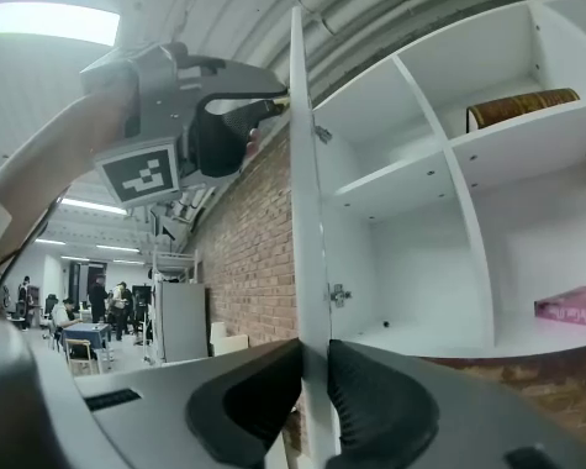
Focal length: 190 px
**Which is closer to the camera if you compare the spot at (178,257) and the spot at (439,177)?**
The spot at (439,177) is closer.

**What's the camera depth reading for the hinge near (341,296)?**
Its depth is about 38.2 cm.

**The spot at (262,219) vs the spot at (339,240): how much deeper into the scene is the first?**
Roughly 89.0 cm farther from the camera.

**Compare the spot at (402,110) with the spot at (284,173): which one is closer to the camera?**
The spot at (402,110) is closer to the camera.

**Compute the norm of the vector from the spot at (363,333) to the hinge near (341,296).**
Looks like 9.8 cm.

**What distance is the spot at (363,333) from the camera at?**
I'd estimate 35.3 cm.

